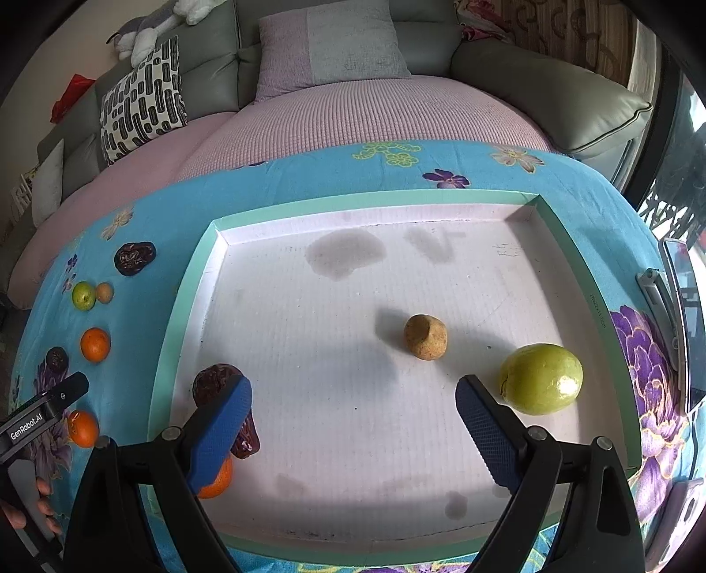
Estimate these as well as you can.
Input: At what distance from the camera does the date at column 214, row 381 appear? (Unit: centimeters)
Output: Roughly 12.8 centimeters.
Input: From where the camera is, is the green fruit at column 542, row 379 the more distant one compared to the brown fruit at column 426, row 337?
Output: no
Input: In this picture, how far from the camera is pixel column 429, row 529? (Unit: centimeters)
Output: Close to 10.1 centimeters.
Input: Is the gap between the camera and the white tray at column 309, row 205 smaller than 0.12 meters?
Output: no
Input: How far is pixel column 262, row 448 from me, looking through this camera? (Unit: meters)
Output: Close to 0.134 meters.
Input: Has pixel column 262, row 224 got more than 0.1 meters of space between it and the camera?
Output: yes
